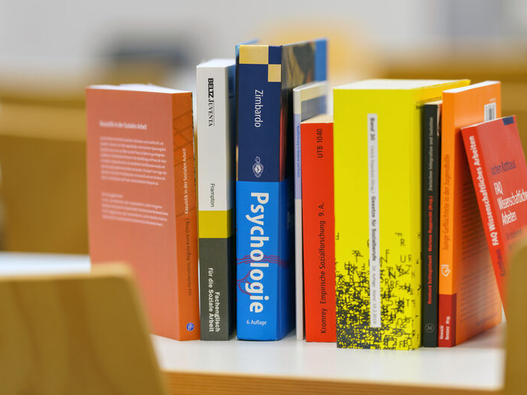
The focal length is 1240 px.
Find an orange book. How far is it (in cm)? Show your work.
Location: (465, 223)
Endpoints: (460, 341), (465, 87)
Span in pixels = sqrt((465 - 460)**2 + (341 - 87)**2) = 254 px
True span ~ 21.9 cm
Distance = focal length * true span / span in pixels = 1240 * 21.9 / 254 = 106.9 cm
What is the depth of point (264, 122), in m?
1.073
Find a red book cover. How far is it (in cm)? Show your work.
Location: (145, 198)
Endpoints: (127, 87), (175, 338)
Span in pixels = sqrt((175 - 127)**2 + (338 - 87)**2) = 256 px
True span ~ 22.9 cm
Distance = focal length * true span / span in pixels = 1240 * 22.9 / 256 = 110.9 cm
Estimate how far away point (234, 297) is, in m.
1.119
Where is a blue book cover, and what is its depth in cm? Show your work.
Location: (268, 182)
Endpoints: (261, 338), (277, 46)
Span in pixels = sqrt((277 - 261)**2 + (338 - 46)**2) = 292 px
True span ~ 25.6 cm
Distance = focal length * true span / span in pixels = 1240 * 25.6 / 292 = 108.7 cm
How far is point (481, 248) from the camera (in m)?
1.103
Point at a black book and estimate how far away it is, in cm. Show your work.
Location: (431, 218)
Endpoints: (431, 345), (433, 103)
Span in pixels = sqrt((433 - 431)**2 + (345 - 103)**2) = 242 px
True span ~ 20.6 cm
Distance = focal length * true span / span in pixels = 1240 * 20.6 / 242 = 105.6 cm
